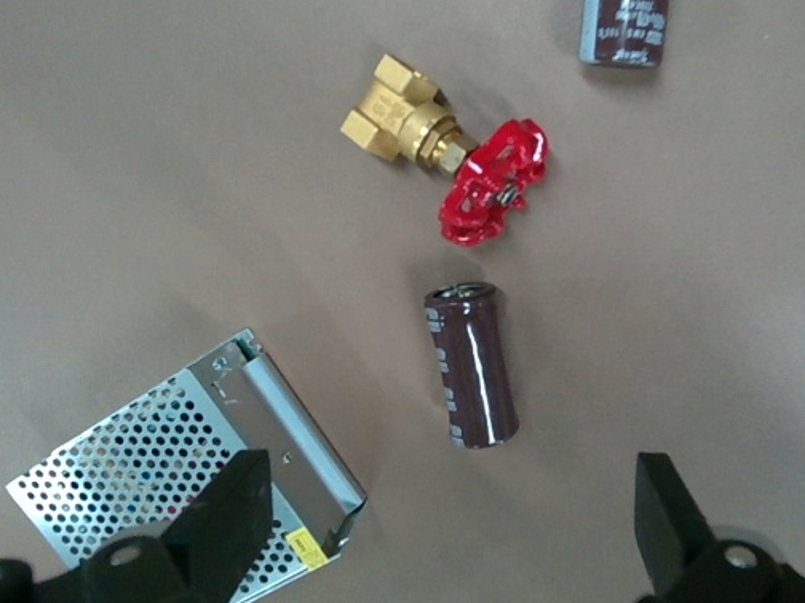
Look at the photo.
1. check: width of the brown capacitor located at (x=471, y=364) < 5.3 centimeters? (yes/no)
yes
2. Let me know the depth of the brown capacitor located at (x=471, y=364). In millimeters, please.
The camera is 238 millimeters from the brown capacitor located at (x=471, y=364).
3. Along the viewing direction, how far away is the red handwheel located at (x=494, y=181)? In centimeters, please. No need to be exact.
It's 21 centimeters away.
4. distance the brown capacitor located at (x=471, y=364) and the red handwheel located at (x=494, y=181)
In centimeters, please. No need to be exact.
It comes to 7 centimeters.
